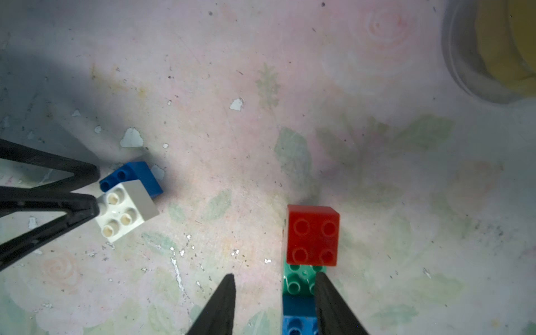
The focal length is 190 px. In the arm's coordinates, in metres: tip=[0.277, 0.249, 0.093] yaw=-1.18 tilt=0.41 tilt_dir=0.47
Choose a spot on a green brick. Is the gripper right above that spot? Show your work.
Green brick: pixel (298, 275)
Going straight down, the gripper lands at: (273, 225)
Error right in the image: about 0.019 m
Error up in the image: about -0.022 m
Image right, in the arm's axes = (cos(yaw), sin(yaw)) = (cos(-1.18), sin(-1.18)) = (0.381, -0.925)
Image up, in the arm's axes = (-sin(yaw), cos(yaw)) = (0.925, 0.381)
Move = error right * image right + error up * image up = 0.019 * (0.381, -0.925) + (-0.022) * (0.925, 0.381) = (-0.013, -0.026) m
Target = tip + move = (0.277, 0.249) + (-0.013, -0.026) = (0.264, 0.223) m
Distance to move = sqrt((-0.013)^2 + (-0.026)^2) = 0.029 m
Lined up (within 0.02 m)? 0.029 >= 0.02, so no
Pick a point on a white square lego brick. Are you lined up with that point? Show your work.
White square lego brick: pixel (127, 207)
Going straight down, the gripper lands at: (273, 225)
Error right in the image: about -0.109 m
Error up in the image: about 0.022 m
Image right, in the arm's axes = (cos(yaw), sin(yaw)) = (cos(-1.18), sin(-1.18)) = (0.381, -0.925)
Image up, in the arm's axes = (-sin(yaw), cos(yaw)) = (0.925, 0.381)
Move = error right * image right + error up * image up = -0.109 * (0.381, -0.925) + 0.022 * (0.925, 0.381) = (-0.021, 0.109) m
Target = tip + move = (0.277, 0.249) + (-0.021, 0.109) = (0.256, 0.358) m
Distance to move = sqrt((-0.021)^2 + 0.109^2) = 0.111 m
Lined up (within 0.02 m)? 0.111 >= 0.02, so no
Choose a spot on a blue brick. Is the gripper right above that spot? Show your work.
Blue brick: pixel (134, 170)
Going straight down, the gripper lands at: (273, 225)
Error right in the image: about -0.117 m
Error up in the image: about 0.047 m
Image right, in the arm's axes = (cos(yaw), sin(yaw)) = (cos(-1.18), sin(-1.18)) = (0.381, -0.925)
Image up, in the arm's axes = (-sin(yaw), cos(yaw)) = (0.925, 0.381)
Move = error right * image right + error up * image up = -0.117 * (0.381, -0.925) + 0.047 * (0.925, 0.381) = (-0.001, 0.126) m
Target = tip + move = (0.277, 0.249) + (-0.001, 0.126) = (0.276, 0.375) m
Distance to move = sqrt((-0.001)^2 + 0.126^2) = 0.126 m
Lined up (within 0.02 m)? 0.126 >= 0.02, so no
